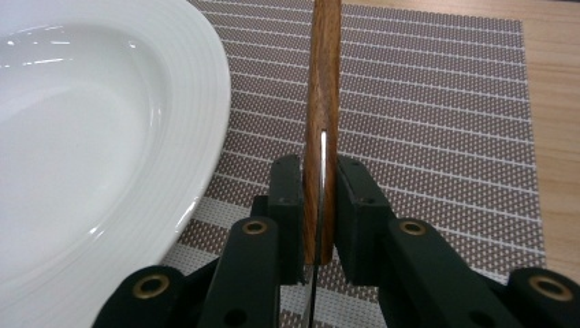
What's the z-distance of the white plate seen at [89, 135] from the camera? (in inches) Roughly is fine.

6 inches

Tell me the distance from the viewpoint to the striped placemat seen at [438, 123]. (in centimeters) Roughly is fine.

14 centimeters

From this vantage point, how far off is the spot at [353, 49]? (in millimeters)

168 millimeters

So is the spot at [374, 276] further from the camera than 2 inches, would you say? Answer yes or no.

yes

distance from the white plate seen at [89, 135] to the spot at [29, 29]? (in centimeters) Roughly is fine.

8 centimeters

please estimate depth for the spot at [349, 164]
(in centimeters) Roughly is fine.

9 centimeters

